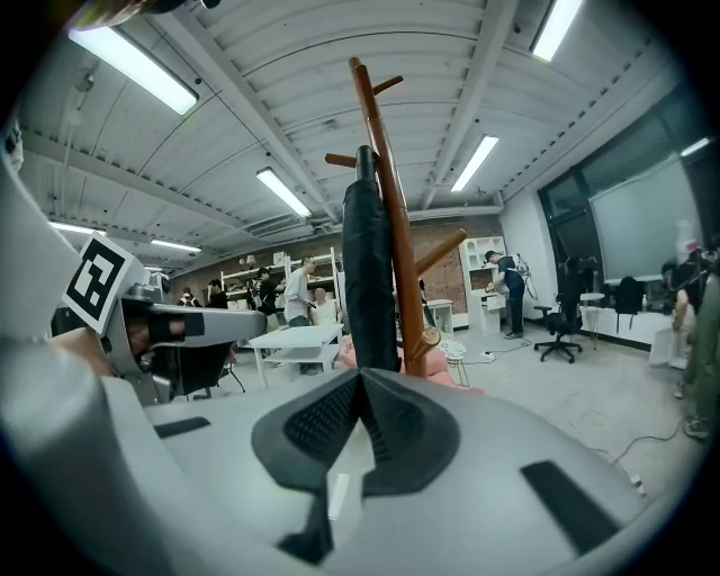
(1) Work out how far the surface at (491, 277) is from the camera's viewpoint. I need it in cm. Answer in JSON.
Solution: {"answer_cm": 281}
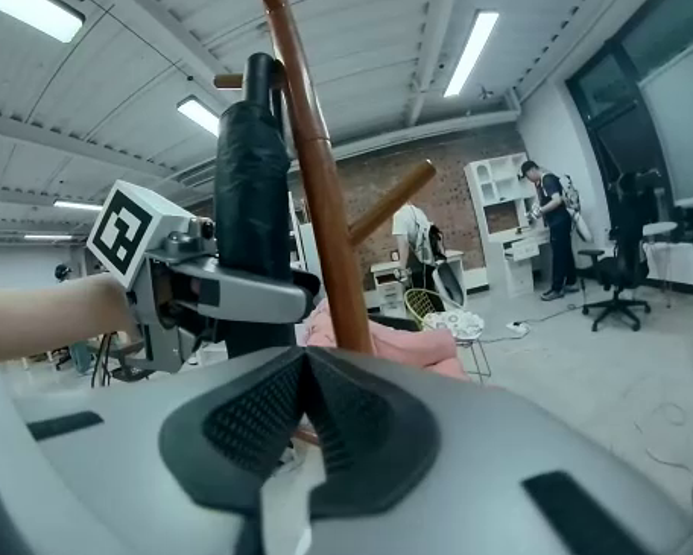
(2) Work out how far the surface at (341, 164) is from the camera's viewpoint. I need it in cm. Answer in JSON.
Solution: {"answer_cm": 304}
